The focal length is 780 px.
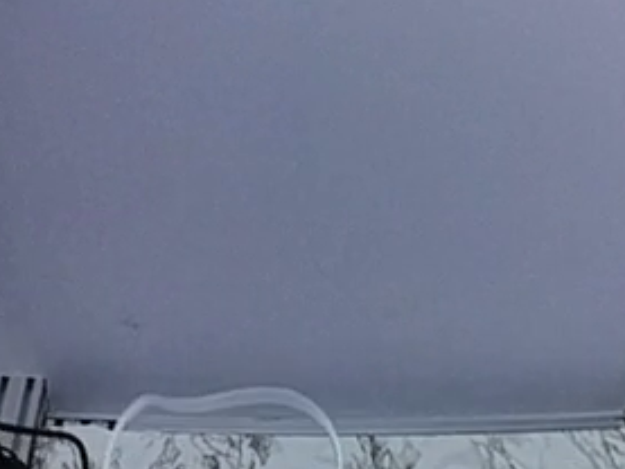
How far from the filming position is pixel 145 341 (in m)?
0.802

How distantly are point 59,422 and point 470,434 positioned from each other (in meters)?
0.442

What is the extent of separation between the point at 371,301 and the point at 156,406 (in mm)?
264

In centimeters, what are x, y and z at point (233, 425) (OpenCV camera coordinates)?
(-8.6, 19.8, 80.1)

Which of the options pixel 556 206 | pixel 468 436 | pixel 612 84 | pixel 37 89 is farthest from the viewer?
pixel 468 436

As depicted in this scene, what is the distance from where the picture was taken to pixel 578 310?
84.1cm

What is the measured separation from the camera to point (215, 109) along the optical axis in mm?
686

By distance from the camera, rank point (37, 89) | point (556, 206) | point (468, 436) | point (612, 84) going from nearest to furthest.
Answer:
point (37, 89) → point (612, 84) → point (556, 206) → point (468, 436)

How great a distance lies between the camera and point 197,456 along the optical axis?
750mm

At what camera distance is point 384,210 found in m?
0.754

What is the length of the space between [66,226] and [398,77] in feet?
1.119

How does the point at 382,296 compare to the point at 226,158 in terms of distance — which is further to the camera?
the point at 382,296

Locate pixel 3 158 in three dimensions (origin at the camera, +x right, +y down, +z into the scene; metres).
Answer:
(-0.288, -0.071, 0.686)

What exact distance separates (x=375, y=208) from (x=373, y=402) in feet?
0.822

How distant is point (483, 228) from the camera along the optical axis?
774 millimetres

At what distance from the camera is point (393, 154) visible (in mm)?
723

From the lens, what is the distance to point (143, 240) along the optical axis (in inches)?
29.27

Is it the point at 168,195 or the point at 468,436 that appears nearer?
the point at 168,195

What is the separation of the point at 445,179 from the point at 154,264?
0.296m

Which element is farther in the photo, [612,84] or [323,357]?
[323,357]

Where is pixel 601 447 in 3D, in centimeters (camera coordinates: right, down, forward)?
(32.4, 24.3, 81.7)

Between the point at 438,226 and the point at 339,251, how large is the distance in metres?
0.102

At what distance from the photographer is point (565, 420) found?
89.3 centimetres
